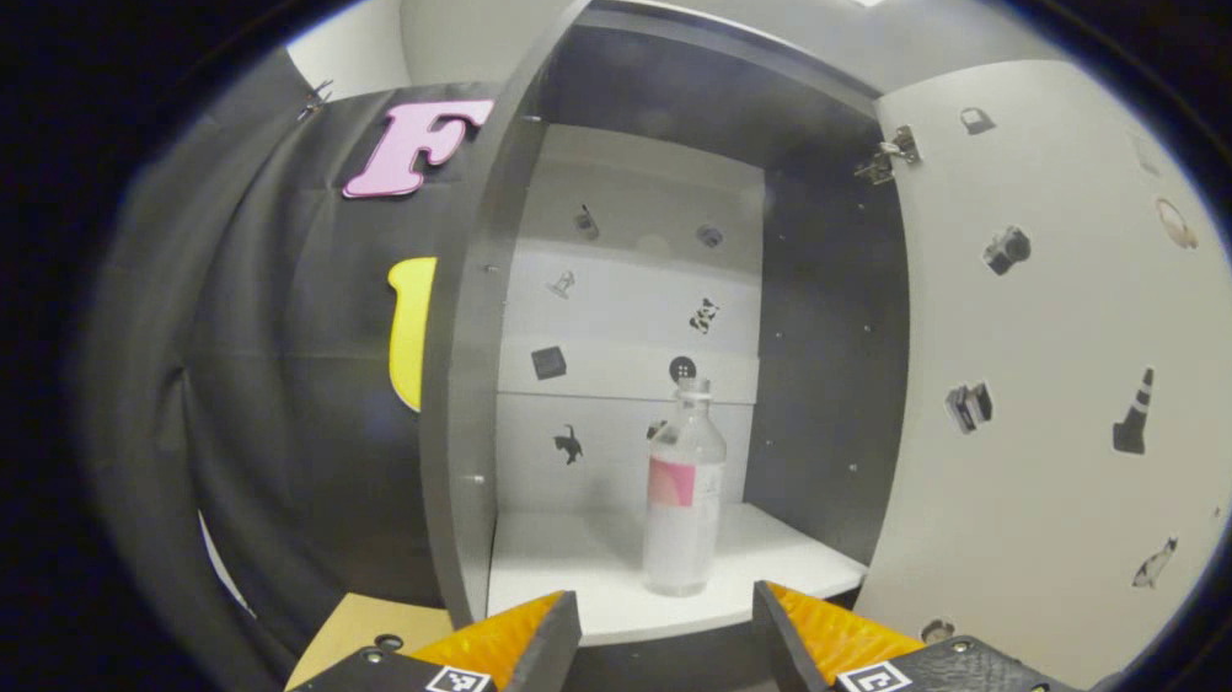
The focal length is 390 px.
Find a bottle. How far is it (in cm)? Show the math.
Location: (686, 443)
Endpoints: (648, 484), (721, 489)
Size in pixels = √((721 − 648)² + (489 − 484)²) = 73 px
Physical size ≈ 5.9 cm
Depth = focal length × physical size / size in pixels = 390 × 5.9 / 73 = 31.5 cm
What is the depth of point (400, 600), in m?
0.59
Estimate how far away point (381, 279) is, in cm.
55.0
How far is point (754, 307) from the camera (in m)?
0.60
